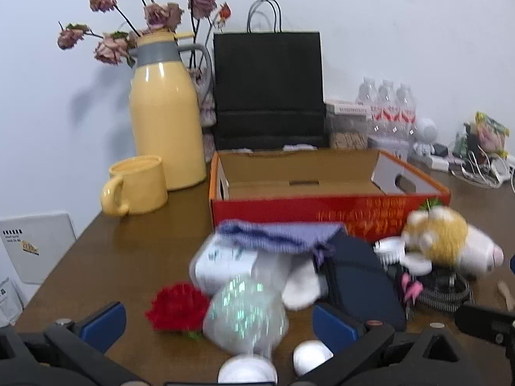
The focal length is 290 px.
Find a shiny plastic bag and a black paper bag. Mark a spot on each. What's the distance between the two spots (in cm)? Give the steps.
Shiny plastic bag: at (245, 315), depth ~ 19.2 cm
Black paper bag: at (268, 85), depth ~ 59.4 cm
Offset across the image ~ 41.5 cm
Depth offset = 59.4 - 19.2 = 40.2 cm
Straight-line distance = sqrt(offset across the image**2 + depth offset**2) = sqrt(41.5**2 + 40.2**2) = 57.8 cm
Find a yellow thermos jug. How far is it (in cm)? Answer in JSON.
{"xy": [165, 128], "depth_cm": 49.4}
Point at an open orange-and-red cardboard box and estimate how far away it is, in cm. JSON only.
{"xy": [328, 205], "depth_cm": 30.7}
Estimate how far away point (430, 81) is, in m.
0.603
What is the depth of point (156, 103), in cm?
47.1
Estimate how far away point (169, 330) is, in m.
0.248
